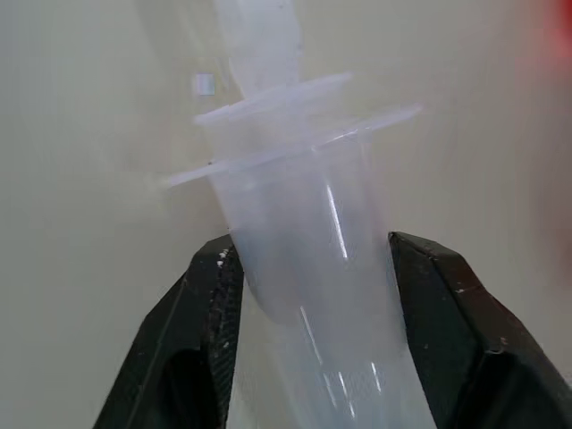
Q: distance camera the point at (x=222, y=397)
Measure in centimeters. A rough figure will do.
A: 7 centimeters
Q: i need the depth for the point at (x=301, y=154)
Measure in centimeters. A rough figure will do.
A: 9 centimeters
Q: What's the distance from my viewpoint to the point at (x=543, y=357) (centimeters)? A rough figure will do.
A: 6 centimeters
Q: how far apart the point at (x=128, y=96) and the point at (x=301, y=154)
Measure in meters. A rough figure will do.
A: 0.05 meters
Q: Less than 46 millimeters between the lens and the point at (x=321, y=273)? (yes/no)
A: No
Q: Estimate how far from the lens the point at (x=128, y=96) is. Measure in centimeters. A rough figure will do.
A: 9 centimeters
